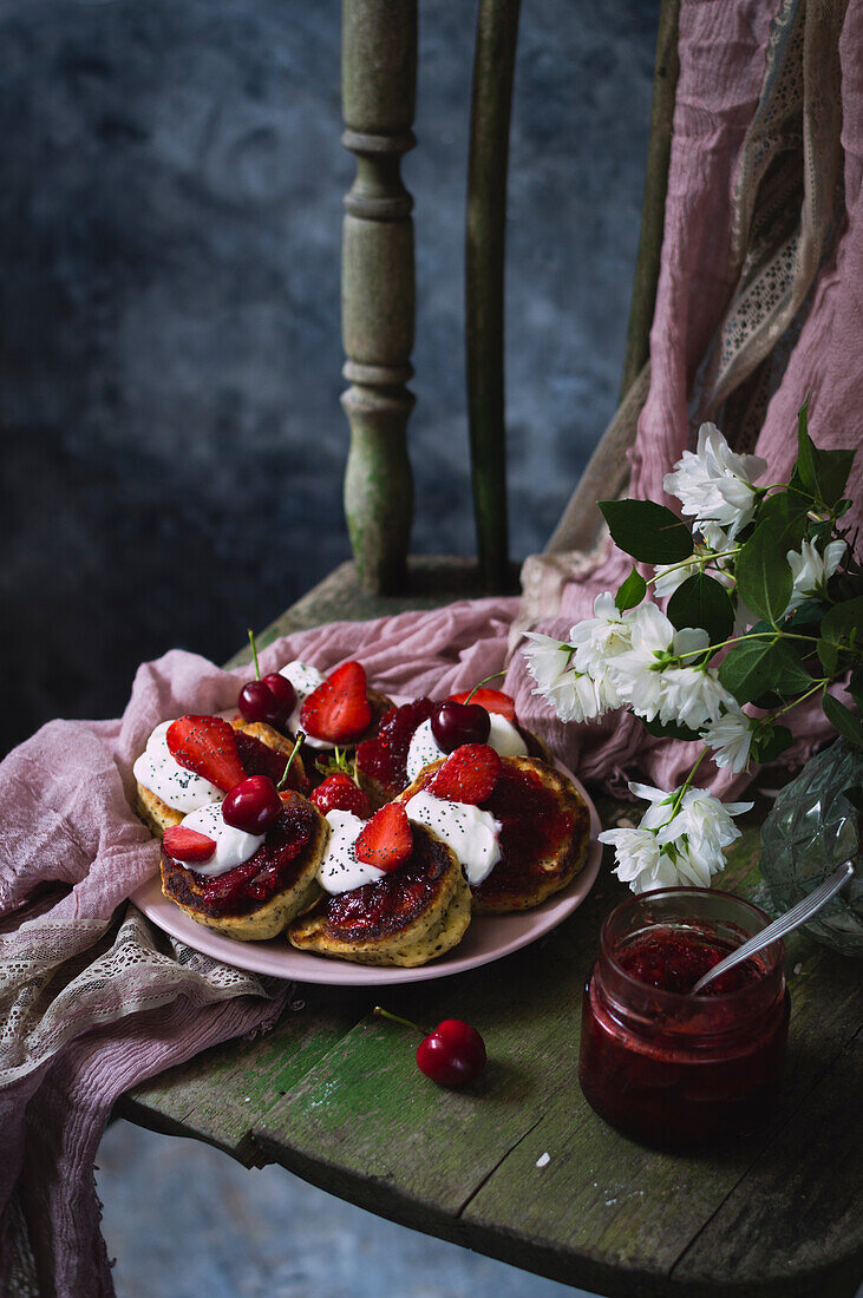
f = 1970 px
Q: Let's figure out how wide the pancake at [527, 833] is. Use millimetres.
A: 86 mm wide.
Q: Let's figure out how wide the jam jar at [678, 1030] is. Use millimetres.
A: 78 mm wide.
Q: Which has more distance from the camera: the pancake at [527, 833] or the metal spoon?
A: The pancake.
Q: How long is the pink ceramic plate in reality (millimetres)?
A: 182 mm, roughly.
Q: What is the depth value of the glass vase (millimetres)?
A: Roughly 835 mm from the viewpoint.
